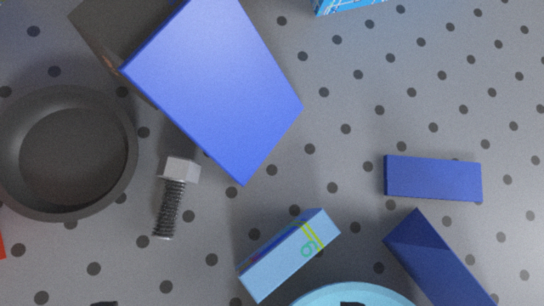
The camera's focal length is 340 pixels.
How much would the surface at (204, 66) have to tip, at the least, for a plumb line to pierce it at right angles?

About 43°.

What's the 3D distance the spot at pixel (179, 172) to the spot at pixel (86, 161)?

About 52 millimetres.

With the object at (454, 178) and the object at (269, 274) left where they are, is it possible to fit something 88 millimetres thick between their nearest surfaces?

No.

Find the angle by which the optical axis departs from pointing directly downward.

About 14°.

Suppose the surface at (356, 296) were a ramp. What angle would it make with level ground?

About 52°.

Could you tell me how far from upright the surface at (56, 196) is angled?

About 90°.

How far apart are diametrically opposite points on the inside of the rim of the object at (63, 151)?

About 60 millimetres.

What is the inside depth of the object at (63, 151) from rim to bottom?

About 12 millimetres.

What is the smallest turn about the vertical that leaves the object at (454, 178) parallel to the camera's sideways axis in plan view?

About 3°.

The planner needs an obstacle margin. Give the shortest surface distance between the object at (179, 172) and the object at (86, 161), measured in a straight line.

About 10 millimetres.

